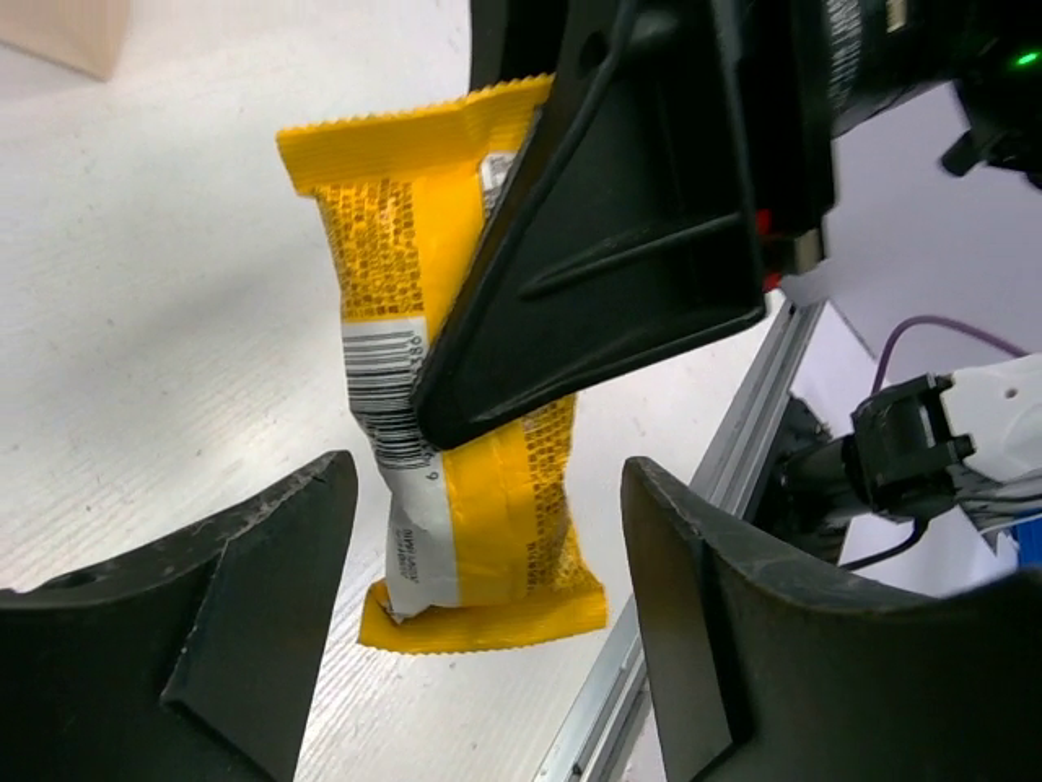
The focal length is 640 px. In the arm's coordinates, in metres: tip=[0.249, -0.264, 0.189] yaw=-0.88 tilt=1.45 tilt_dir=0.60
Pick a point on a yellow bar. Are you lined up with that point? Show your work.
Yellow bar: pixel (385, 246)
Spot straight below the gripper: (485, 469)
Gap right in the picture ~ -0.040 m
Gap up in the picture ~ 0.027 m
Picture right, in the arm's axes = (cos(yaw), sin(yaw)) = (cos(-0.88), sin(-0.88)) = (0.637, -0.771)
Picture up, in the arm's axes = (-sin(yaw), cos(yaw)) = (0.771, 0.637)
Move = gap right * picture right + gap up * picture up = -0.040 * (0.637, -0.771) + 0.027 * (0.771, 0.637) = (-0.005, 0.048) m
Goal = tip + move = (0.249, -0.264) + (-0.005, 0.048) = (0.244, -0.216) m
Length of the move = sqrt((-0.005)**2 + 0.048**2) = 0.048 m
Lined up (within 0.02 m)? 0.048 >= 0.02, so no
